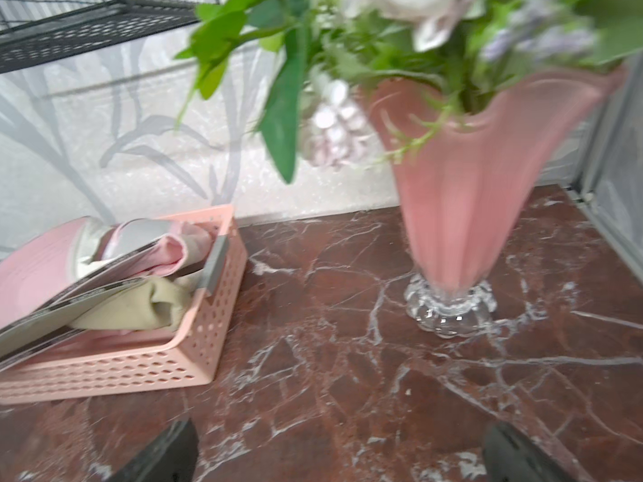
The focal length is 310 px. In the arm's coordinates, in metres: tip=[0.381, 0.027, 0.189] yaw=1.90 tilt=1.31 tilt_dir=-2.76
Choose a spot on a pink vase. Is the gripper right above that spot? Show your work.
Pink vase: at (459, 211)
Spot straight below the gripper: below the image
Error right in the image: about 0.077 m
Error up in the image: about 0.138 m
Image right, in the arm's axes = (cos(yaw), sin(yaw)) = (cos(1.90), sin(1.90)) = (-0.323, 0.946)
Image up, in the arm's axes = (-sin(yaw), cos(yaw)) = (-0.946, -0.323)
Move = error right * image right + error up * image up = 0.077 * (-0.323, 0.946) + 0.138 * (-0.946, -0.323) = (-0.155, 0.028) m
New position = tip + move = (0.381, 0.027) + (-0.155, 0.028) = (0.226, 0.055) m
Length of the move = sqrt((-0.155)^2 + 0.028^2) = 0.158 m
Lined up (within 0.02 m)? 0.158 >= 0.02, so no
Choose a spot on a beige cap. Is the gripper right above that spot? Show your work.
Beige cap: at (138, 306)
Spot straight below the gripper: below the image
Error right in the image: about -0.205 m
Error up in the image: about 0.145 m
Image right, in the arm's axes = (cos(yaw), sin(yaw)) = (cos(1.90), sin(1.90)) = (-0.323, 0.946)
Image up, in the arm's axes = (-sin(yaw), cos(yaw)) = (-0.946, -0.323)
Move = error right * image right + error up * image up = -0.205 * (-0.323, 0.946) + 0.145 * (-0.946, -0.323) = (-0.071, -0.241) m
New position = tip + move = (0.381, 0.027) + (-0.071, -0.241) = (0.310, -0.214) m
Length of the move = sqrt((-0.071)^2 + (-0.241)^2) = 0.251 m
Lined up (within 0.02 m)? 0.251 >= 0.02, so no
